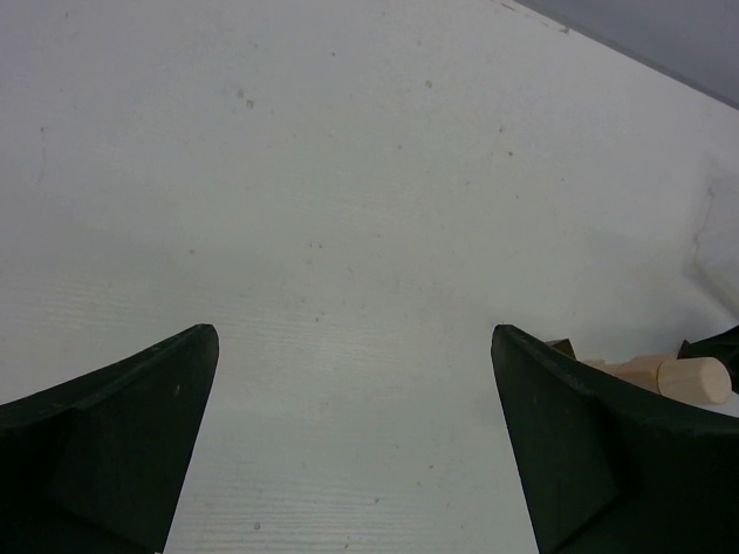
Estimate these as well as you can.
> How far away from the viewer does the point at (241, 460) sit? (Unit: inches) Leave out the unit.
11.8
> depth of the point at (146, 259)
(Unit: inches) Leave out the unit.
12.2
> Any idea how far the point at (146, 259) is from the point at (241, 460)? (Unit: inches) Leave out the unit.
5.9
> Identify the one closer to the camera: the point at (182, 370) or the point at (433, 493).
point at (182, 370)
